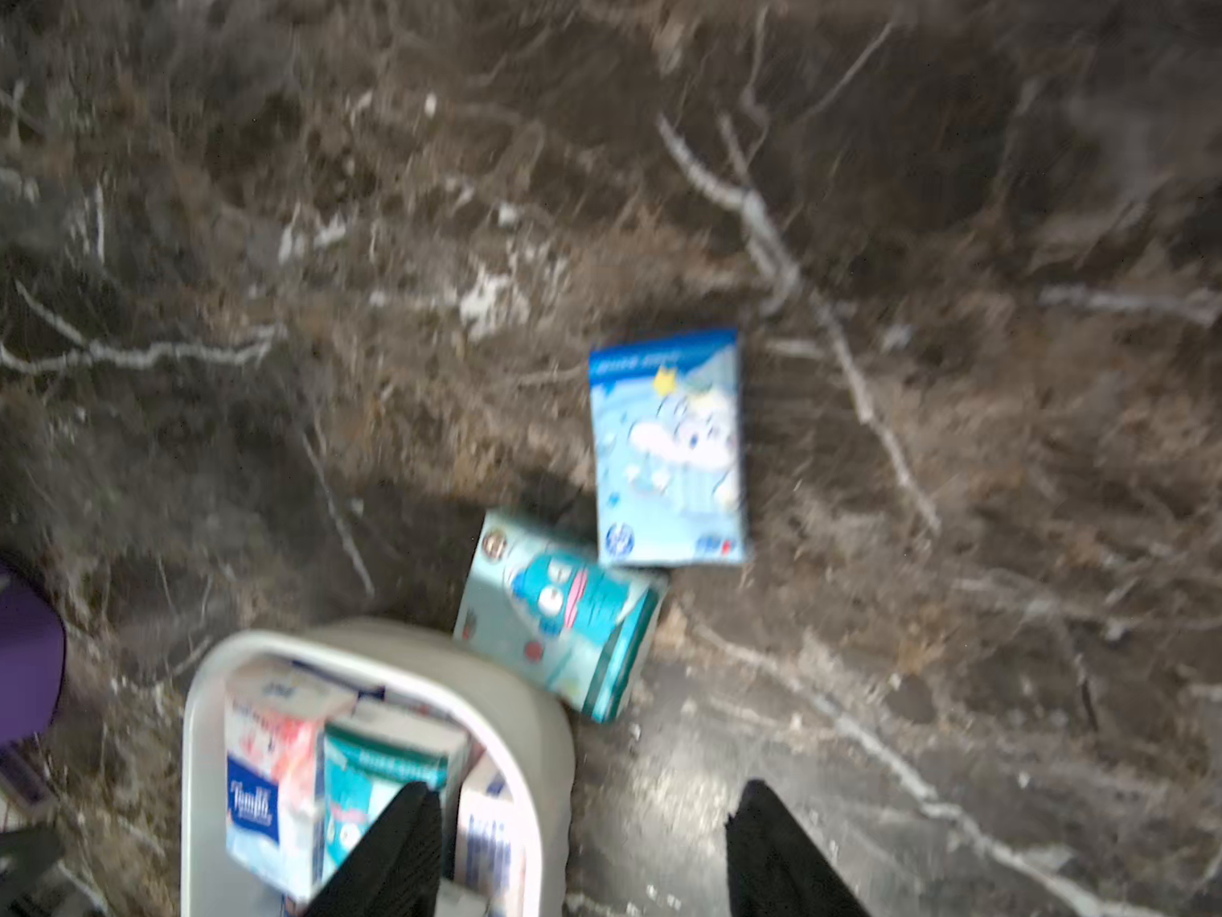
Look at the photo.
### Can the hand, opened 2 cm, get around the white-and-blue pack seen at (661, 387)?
no

